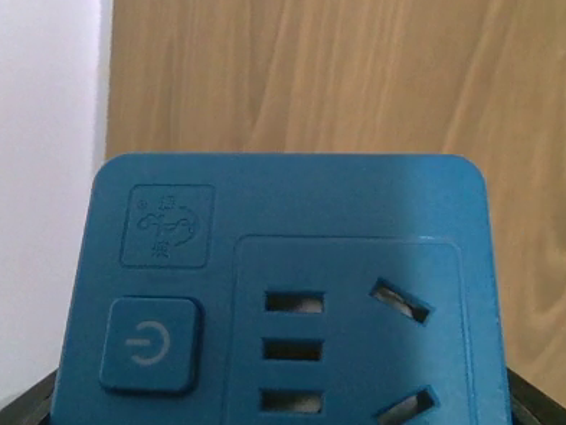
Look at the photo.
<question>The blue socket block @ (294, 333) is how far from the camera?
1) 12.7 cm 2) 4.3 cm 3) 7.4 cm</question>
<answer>3)</answer>
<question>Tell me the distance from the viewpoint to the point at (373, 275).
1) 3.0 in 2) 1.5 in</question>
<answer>1)</answer>
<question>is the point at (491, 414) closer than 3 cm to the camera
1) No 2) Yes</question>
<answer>1)</answer>
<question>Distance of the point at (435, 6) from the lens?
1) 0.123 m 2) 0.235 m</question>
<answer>2)</answer>
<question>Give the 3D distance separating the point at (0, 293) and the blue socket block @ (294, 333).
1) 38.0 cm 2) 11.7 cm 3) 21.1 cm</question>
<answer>1)</answer>
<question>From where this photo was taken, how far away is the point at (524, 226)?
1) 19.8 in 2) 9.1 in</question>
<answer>2)</answer>
